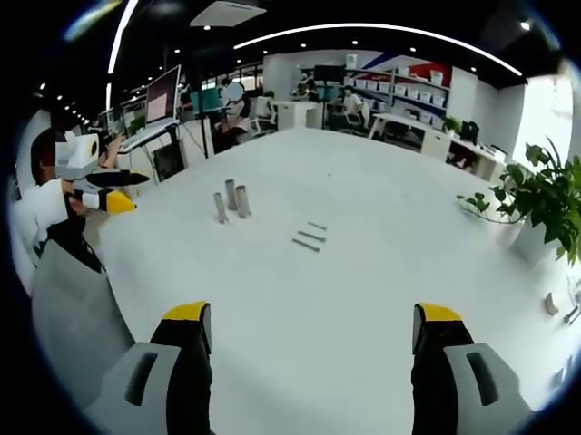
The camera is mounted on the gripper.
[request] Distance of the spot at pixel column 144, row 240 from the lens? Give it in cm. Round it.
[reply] 31 cm
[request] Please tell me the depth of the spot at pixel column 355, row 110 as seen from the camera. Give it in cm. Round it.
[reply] 366 cm
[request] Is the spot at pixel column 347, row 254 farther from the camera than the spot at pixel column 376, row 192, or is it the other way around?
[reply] the spot at pixel column 376, row 192
